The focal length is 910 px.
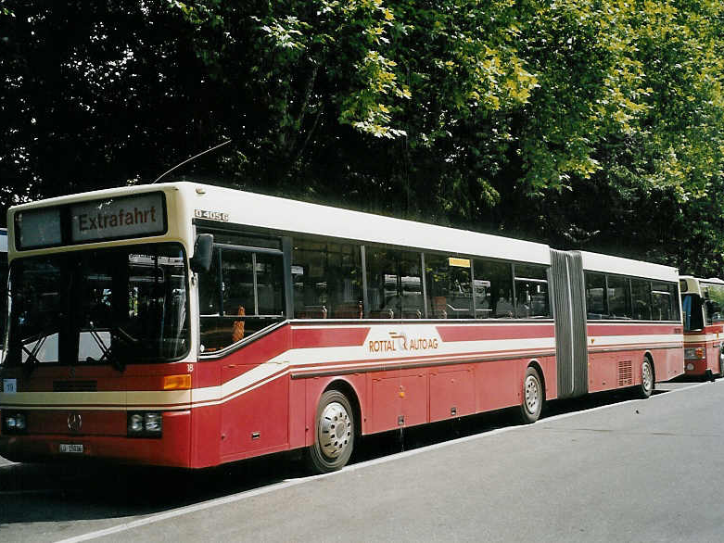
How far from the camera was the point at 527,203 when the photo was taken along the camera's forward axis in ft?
80.7

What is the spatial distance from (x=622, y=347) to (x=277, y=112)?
9.09m

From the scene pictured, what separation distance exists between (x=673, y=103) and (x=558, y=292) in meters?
9.89

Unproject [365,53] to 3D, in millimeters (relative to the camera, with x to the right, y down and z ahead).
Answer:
(57, -3377, 14088)

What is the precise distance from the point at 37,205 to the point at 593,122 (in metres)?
13.8

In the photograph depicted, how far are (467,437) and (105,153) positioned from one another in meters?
8.10

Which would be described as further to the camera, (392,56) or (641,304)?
(641,304)

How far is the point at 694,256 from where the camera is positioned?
109ft

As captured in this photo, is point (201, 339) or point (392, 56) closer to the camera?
point (201, 339)

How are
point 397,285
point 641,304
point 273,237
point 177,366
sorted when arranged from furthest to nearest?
point 641,304 > point 397,285 > point 273,237 > point 177,366

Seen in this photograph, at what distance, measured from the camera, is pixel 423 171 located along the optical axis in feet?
66.5

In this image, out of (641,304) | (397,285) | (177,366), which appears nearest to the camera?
(177,366)

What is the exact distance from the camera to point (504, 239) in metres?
15.3

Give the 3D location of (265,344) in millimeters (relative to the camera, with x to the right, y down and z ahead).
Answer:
(-985, 744, 9294)

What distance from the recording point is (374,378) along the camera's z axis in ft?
36.6

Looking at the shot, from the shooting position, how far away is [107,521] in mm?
7698

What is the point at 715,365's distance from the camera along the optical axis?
27031 mm

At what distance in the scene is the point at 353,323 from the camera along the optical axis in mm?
10867

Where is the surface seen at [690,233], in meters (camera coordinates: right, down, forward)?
(10.84, -1.24, 30.21)

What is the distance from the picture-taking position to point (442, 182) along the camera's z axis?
2068 cm

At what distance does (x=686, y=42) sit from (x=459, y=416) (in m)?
15.3

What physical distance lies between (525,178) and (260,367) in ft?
41.9

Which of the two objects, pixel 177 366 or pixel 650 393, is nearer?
pixel 177 366
